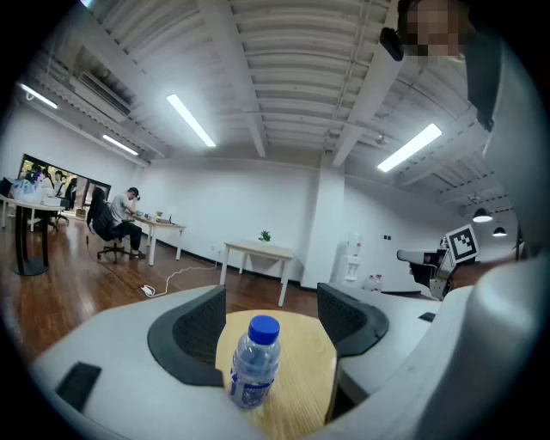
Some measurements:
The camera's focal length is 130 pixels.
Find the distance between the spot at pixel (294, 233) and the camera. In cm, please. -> 263.0 cm
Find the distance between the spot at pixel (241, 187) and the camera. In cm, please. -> 280.0 cm
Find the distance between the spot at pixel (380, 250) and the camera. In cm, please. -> 237.7 cm
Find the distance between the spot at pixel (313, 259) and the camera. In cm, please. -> 238.4 cm
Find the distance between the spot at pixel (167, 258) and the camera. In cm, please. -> 220.8 cm
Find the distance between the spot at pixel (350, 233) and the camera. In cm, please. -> 218.5 cm
